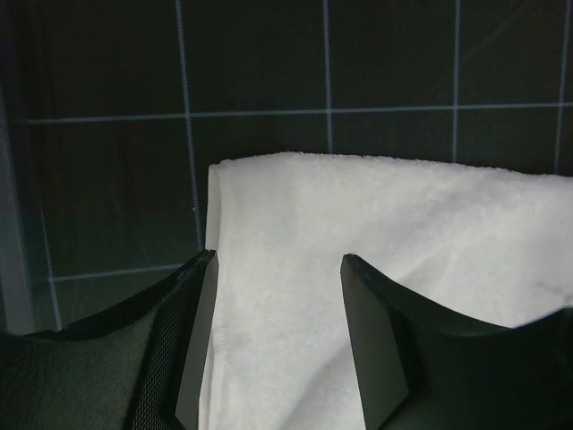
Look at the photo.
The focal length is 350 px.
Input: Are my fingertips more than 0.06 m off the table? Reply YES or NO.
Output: YES
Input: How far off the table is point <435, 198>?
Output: About 0.018 m
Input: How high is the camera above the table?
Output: About 0.264 m
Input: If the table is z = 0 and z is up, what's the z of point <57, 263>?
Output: About 0.000 m
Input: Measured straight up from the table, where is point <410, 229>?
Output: About 0.017 m
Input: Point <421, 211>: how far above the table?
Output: About 0.018 m
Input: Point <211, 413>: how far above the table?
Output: About 0.018 m
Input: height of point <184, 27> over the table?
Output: About 0.000 m
